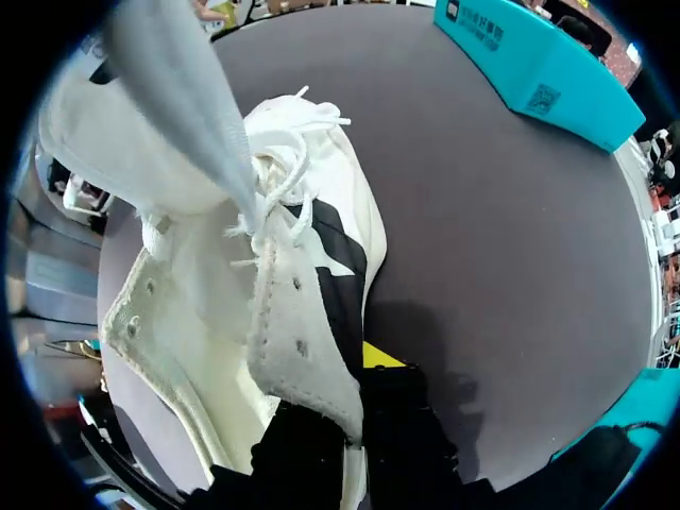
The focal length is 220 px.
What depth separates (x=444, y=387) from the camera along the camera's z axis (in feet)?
0.431

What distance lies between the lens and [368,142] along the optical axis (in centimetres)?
17.4

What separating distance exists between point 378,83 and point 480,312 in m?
0.253

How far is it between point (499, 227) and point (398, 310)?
0.105 metres

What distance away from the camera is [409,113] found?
0.180 meters

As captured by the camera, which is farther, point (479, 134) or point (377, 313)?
point (479, 134)

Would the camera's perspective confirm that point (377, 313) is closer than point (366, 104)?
Yes

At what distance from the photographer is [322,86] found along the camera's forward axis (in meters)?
0.199

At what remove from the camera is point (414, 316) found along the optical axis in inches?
5.66

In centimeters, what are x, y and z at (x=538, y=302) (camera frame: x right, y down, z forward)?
(15.0, 3.3, 13.6)

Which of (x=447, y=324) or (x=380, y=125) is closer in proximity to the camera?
(x=447, y=324)

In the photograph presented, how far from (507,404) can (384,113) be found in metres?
0.282

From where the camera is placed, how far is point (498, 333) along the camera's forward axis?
0.443ft

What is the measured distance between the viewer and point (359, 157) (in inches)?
6.74

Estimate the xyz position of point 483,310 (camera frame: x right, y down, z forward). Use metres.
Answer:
(0.093, 0.036, 0.140)

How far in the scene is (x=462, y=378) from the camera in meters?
0.131

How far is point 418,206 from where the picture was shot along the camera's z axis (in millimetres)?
159

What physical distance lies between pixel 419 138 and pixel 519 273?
0.142m

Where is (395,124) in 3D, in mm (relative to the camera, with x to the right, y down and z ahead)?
(38, -127, 178)

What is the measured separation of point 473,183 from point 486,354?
0.136 metres

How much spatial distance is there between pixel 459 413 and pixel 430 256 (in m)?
0.122
